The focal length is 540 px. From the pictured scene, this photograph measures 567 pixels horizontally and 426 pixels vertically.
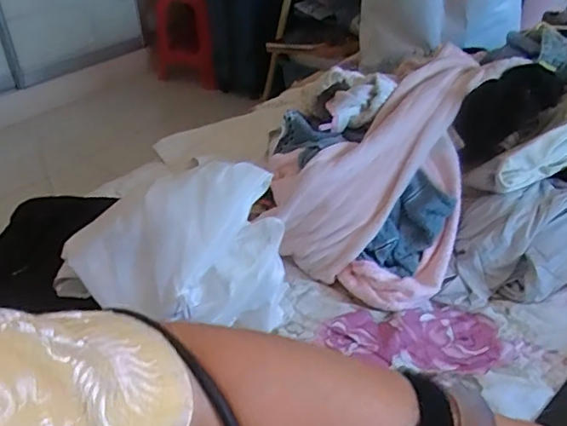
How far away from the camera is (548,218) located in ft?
2.37

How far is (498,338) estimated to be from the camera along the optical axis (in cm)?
64.3

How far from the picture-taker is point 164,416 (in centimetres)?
21.8

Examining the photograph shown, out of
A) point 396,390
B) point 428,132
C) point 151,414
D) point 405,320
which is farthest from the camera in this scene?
point 428,132

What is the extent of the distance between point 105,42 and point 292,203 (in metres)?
2.28

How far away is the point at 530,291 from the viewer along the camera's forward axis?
672 mm

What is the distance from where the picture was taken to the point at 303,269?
0.73 metres

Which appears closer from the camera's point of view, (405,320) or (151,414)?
(151,414)

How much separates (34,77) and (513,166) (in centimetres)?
185.5

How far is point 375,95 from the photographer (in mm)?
791

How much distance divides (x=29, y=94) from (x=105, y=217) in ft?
5.42

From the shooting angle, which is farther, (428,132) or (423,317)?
(428,132)

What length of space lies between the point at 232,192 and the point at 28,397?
444mm

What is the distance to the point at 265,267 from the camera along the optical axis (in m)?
0.60

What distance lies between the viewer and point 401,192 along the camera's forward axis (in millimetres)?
735

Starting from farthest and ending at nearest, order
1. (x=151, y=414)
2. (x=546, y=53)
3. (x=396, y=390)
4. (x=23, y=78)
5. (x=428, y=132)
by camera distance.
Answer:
(x=23, y=78) → (x=546, y=53) → (x=428, y=132) → (x=396, y=390) → (x=151, y=414)

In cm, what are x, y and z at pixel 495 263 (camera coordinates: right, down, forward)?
(28.0, 6.7, 71.0)

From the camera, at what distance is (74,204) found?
80.7 centimetres

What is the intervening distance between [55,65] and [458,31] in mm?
1613

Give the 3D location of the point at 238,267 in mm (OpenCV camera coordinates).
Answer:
(-50, 60, 596)

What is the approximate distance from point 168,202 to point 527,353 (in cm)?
45.4

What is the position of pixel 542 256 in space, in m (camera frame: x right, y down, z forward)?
(0.340, 0.056, 0.703)
